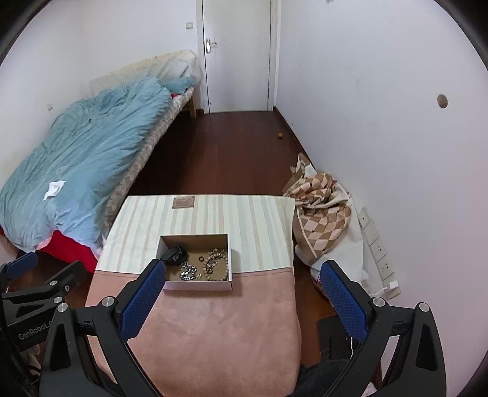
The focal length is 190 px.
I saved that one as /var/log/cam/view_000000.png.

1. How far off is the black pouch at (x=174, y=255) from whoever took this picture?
About 42.5 centimeters
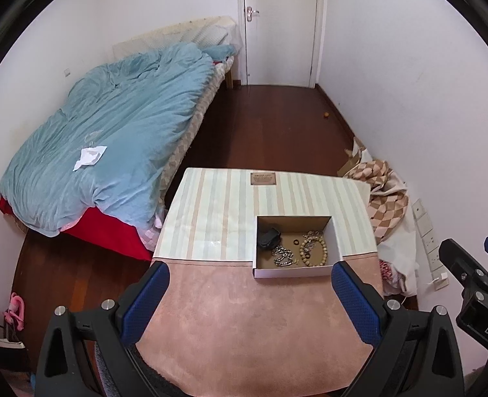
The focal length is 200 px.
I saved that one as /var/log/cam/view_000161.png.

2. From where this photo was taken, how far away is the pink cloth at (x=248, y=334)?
About 33.2 centimeters
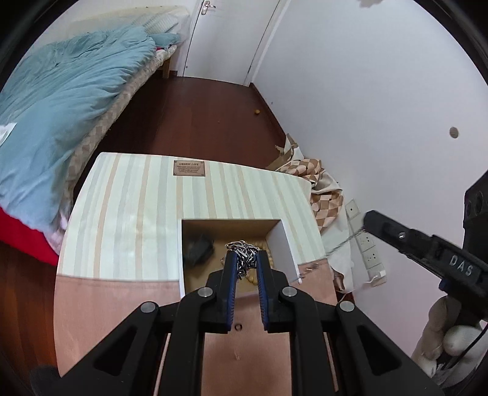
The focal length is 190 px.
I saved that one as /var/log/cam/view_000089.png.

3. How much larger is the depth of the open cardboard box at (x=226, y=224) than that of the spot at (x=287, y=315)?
About 23.6 centimeters
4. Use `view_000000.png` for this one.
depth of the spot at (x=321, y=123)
About 112.5 centimeters
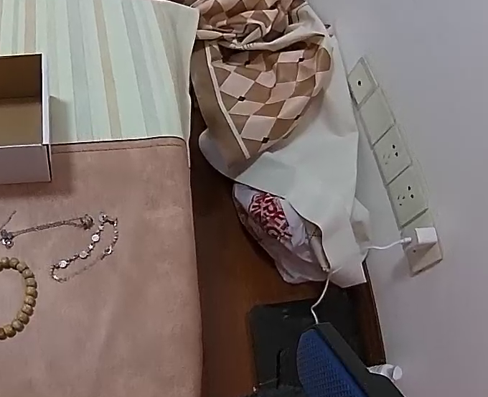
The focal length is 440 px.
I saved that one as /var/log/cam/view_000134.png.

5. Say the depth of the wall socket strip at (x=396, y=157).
About 83.6 centimeters
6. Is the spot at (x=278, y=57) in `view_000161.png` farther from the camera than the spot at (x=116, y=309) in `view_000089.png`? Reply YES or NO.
YES
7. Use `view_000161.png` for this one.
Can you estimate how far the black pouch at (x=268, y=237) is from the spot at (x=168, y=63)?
About 163.1 centimeters
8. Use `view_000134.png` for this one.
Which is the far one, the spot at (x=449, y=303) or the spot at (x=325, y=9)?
The spot at (x=325, y=9)
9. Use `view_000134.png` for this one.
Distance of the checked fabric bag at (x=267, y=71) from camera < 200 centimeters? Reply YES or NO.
YES
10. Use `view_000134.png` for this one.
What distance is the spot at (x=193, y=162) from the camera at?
About 101.2 centimeters
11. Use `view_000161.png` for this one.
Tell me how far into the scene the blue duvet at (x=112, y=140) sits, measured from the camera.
About 49.3 centimeters
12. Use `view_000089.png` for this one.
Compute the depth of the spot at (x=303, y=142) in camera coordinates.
About 121.7 centimeters
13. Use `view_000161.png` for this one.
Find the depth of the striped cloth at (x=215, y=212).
About 52.3 centimeters
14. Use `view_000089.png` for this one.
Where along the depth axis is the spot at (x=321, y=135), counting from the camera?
About 104.2 centimeters
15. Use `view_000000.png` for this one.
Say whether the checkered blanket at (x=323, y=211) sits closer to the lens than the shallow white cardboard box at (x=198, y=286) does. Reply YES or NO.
NO
